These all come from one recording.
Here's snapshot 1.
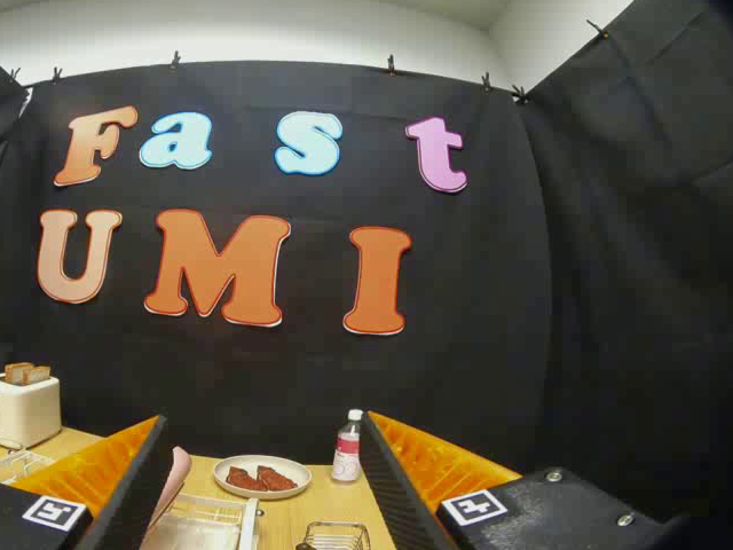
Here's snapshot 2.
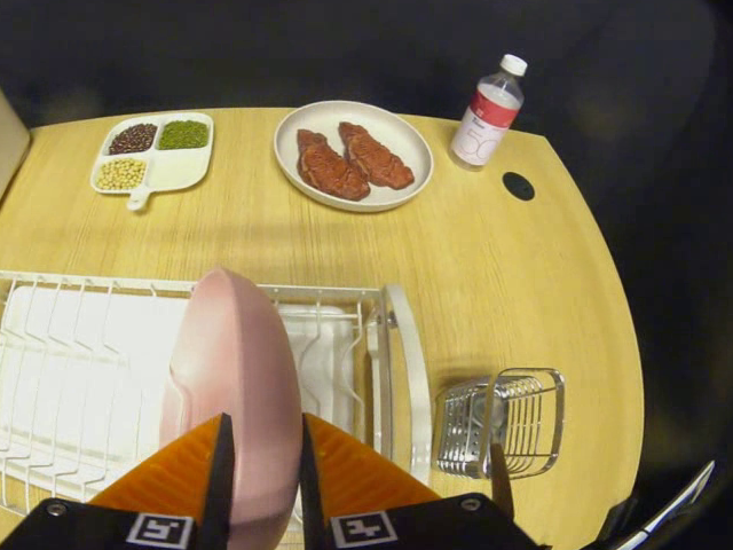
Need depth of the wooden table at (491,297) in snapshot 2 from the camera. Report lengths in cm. 38.7
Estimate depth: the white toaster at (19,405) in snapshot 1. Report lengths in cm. 41.0
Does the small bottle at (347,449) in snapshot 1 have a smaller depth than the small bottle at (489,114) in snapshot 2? No.
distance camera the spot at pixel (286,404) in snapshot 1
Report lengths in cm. 80.6
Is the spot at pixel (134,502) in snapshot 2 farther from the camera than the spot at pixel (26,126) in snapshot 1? No.
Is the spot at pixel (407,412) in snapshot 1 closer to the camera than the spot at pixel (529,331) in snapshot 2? No.
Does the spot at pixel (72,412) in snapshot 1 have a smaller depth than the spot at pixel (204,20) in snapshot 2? No.
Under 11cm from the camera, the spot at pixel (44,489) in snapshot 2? No.
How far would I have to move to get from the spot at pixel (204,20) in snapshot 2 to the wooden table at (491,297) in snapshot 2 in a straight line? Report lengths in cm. 53.8
